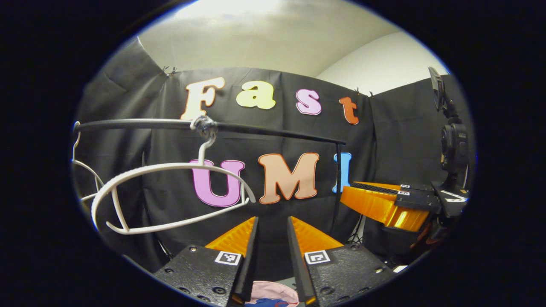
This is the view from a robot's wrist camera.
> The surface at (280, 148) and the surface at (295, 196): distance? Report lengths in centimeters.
~28 centimeters
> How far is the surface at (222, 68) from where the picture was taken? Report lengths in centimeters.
~59 centimeters
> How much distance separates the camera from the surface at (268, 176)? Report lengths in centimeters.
~62 centimeters
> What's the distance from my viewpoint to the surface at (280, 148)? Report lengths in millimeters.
~642 millimeters
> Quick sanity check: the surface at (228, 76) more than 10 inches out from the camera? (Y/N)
Y
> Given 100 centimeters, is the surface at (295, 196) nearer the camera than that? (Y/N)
Y
